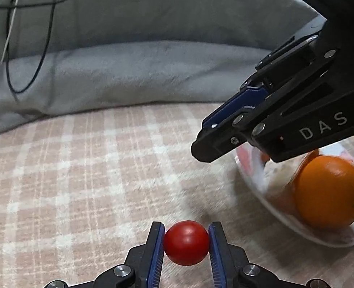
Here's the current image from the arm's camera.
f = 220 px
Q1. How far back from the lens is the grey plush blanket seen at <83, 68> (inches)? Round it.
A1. 9 in from the camera.

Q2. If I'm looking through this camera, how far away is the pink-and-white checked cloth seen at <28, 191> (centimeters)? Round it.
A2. 16 cm.

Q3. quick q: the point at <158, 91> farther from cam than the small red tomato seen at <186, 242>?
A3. yes

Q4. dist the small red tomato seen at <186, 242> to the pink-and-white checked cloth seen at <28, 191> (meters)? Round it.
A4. About 0.15 m, straight-line.

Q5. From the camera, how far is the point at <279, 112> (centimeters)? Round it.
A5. Roughly 8 cm from the viewpoint.

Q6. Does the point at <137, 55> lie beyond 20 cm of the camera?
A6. yes

